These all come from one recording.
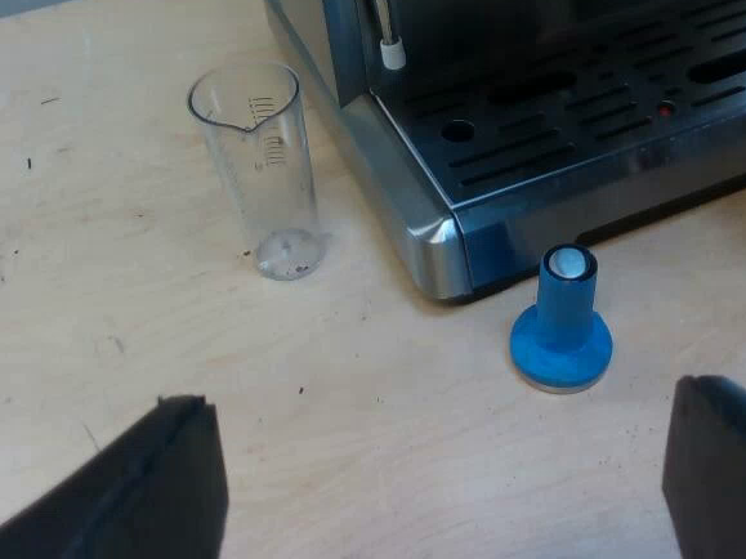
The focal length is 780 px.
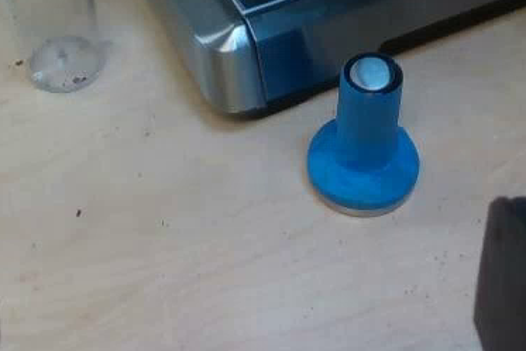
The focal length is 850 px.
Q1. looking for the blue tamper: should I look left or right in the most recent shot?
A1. right

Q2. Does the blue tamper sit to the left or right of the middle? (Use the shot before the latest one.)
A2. right

